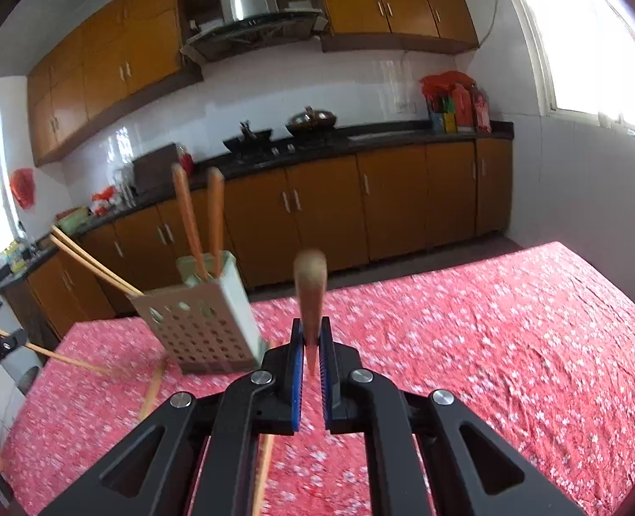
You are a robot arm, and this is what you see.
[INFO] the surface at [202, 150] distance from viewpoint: 166.3 cm
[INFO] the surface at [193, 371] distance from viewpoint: 30.7 cm
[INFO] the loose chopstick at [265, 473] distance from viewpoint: 18.2 cm
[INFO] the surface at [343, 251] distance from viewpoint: 154.0 cm
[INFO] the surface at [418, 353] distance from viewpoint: 28.8 cm
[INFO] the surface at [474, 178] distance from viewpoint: 139.3 cm
